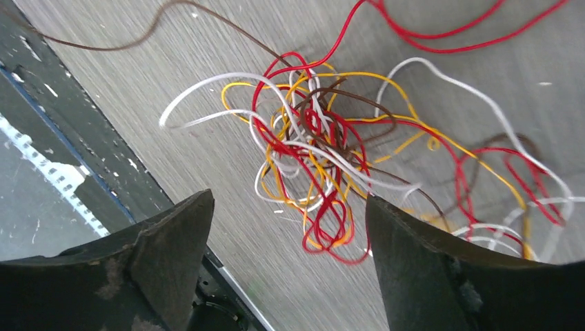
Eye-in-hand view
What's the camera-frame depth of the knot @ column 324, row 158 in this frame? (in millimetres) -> Somewhere near 202 millimetres.
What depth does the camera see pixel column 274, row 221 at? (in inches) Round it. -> That's 10 inches.
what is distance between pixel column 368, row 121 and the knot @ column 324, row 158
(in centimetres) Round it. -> It's about 4 centimetres.
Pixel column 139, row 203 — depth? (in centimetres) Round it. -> It's roughly 30 centimetres from the lens.
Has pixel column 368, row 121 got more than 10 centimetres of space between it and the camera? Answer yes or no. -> yes
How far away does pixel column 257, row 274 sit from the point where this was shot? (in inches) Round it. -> Approximately 12 inches.
